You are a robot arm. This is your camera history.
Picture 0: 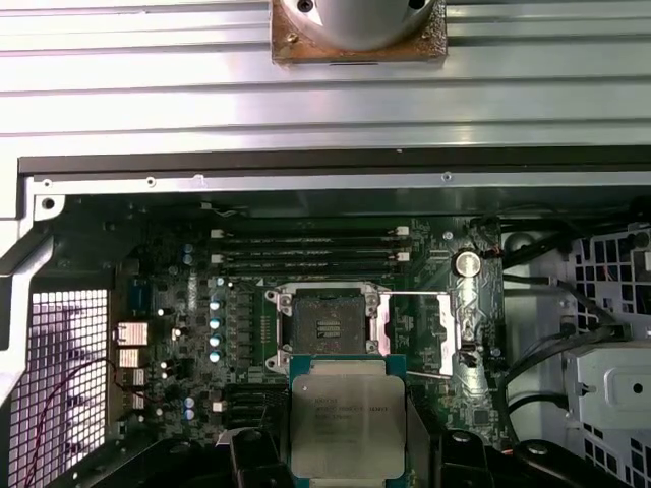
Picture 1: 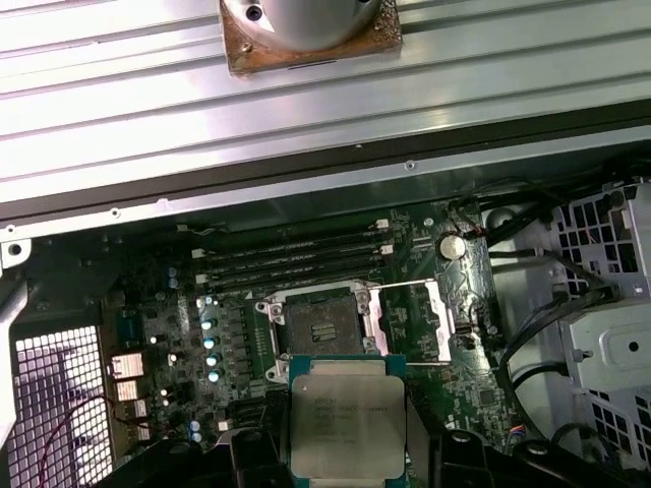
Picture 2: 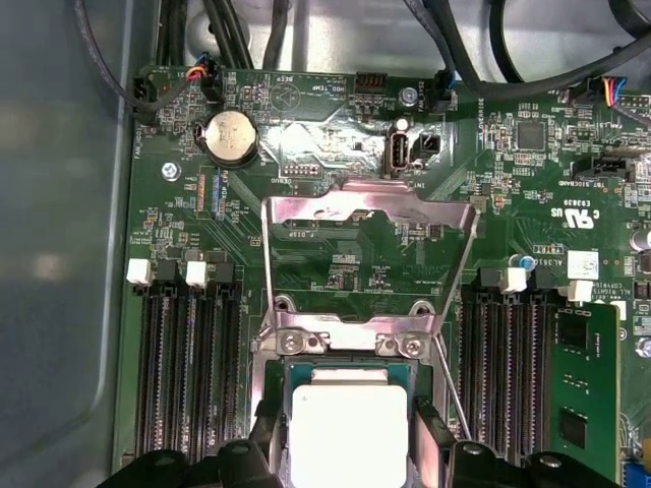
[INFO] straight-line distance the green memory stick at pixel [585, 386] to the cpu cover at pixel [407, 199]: 9.1 centimeters
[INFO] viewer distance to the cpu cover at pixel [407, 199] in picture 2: 16.0 centimeters
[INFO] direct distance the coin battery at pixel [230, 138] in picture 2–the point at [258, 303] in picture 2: 6.5 centimeters
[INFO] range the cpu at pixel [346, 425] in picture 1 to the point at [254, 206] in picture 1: 15.8 centimeters
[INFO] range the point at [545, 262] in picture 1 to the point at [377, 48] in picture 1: 23.6 centimeters
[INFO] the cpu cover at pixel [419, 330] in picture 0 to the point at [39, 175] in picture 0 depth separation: 13.7 centimeters
